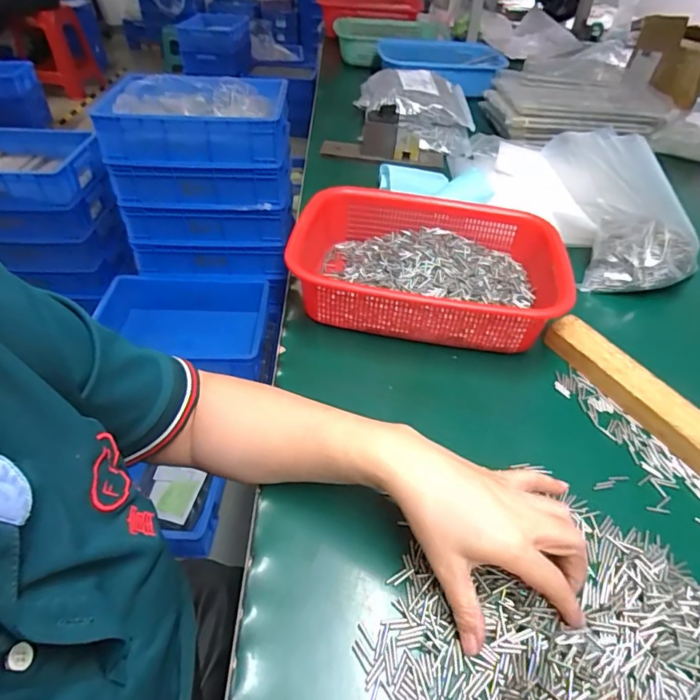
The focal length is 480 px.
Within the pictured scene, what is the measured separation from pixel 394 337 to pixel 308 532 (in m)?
0.226

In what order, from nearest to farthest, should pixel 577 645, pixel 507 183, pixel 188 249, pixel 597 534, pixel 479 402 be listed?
pixel 577 645 → pixel 597 534 → pixel 479 402 → pixel 507 183 → pixel 188 249

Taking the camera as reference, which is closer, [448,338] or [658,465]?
[658,465]

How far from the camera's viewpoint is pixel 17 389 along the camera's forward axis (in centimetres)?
23.4

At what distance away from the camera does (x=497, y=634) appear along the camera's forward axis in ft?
1.019

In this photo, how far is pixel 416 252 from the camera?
559 millimetres

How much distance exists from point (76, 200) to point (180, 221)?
39.3 cm

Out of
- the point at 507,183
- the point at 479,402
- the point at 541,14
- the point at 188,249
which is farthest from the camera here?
the point at 541,14

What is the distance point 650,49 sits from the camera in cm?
100.8

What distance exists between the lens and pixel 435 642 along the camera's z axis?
0.307 m

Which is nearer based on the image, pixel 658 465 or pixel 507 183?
pixel 658 465

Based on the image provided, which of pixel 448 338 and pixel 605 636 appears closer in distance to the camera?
pixel 605 636

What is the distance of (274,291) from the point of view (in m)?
1.340

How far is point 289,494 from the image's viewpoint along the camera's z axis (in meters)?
0.382

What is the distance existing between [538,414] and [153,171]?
3.334 feet

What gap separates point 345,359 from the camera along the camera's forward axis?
1.625ft

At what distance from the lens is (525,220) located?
22.92 inches

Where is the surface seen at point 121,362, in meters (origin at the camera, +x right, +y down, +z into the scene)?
(-0.154, 0.008, 0.327)

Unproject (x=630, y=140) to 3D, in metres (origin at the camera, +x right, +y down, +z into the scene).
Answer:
(0.297, -0.222, 0.512)

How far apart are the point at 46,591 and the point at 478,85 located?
1.173 m

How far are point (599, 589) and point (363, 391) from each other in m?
0.240

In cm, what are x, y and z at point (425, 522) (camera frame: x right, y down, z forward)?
(4.8, 10.9, 30.6)

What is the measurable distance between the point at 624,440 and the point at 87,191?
1503 millimetres
